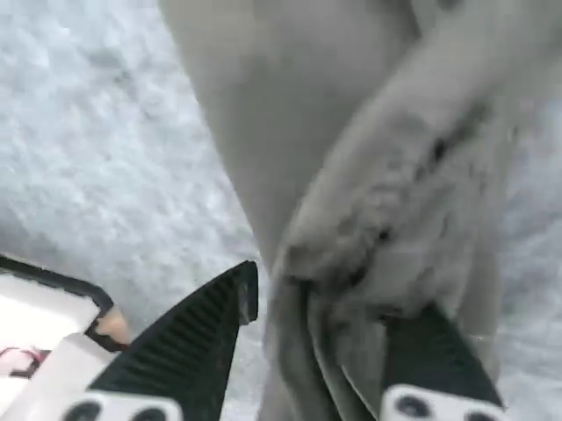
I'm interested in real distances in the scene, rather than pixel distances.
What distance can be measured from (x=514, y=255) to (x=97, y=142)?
0.160m

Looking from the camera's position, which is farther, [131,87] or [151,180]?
[151,180]

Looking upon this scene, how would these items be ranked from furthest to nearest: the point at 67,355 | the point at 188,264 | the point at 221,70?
the point at 67,355
the point at 188,264
the point at 221,70

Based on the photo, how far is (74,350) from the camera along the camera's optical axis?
21.3 cm

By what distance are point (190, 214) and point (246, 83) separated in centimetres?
6.3

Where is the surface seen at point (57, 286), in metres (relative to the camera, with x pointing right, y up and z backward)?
(-0.123, -0.040, -0.211)

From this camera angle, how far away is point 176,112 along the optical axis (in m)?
0.137

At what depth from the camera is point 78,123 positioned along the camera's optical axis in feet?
0.485

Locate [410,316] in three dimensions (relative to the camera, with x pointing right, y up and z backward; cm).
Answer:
(3.2, -2.8, -10.4)

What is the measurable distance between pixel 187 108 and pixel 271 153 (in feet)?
0.108

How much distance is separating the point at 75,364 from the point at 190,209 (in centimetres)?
12.1

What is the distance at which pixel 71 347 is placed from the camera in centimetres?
21.3

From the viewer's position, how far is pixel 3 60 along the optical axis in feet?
0.456

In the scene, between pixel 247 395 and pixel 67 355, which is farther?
pixel 247 395

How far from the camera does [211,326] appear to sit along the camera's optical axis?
10.1 centimetres

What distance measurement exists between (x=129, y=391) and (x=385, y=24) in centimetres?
10.7

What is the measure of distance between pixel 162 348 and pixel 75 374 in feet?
0.508

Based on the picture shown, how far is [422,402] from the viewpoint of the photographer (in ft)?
0.243

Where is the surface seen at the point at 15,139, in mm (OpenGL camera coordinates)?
(-111, 29, -160)

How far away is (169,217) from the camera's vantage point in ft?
0.547

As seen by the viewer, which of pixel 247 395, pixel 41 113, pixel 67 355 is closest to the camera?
pixel 41 113

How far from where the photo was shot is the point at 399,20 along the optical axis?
0.106 metres

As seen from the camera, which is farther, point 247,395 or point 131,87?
point 247,395
